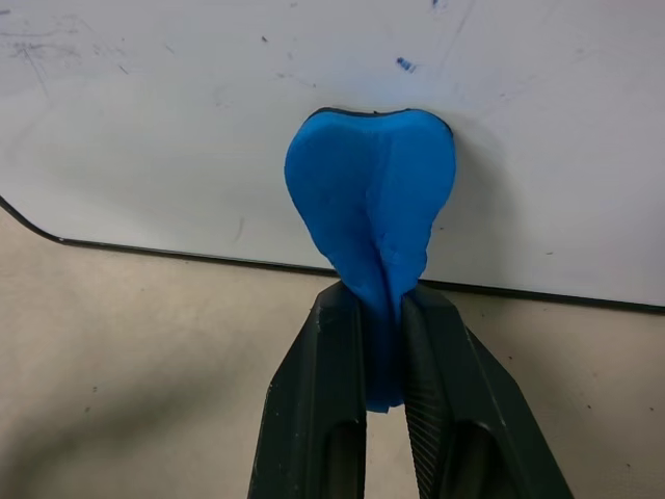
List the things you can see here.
I can see a soft blue object, a pair of dark gripper jaws, a white board with a few marks and a beige surface.

Is it the spot at (89, 306) or the eraser at (372, 203) that's closer to the camera?
The eraser at (372, 203).

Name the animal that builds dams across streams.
The beaver

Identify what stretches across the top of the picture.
It is a white board with a dark edge.

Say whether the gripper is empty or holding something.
The gripper is holding something between its jaws.

Depth of the spot at (463, 470) from the viewer?
0.062 metres.

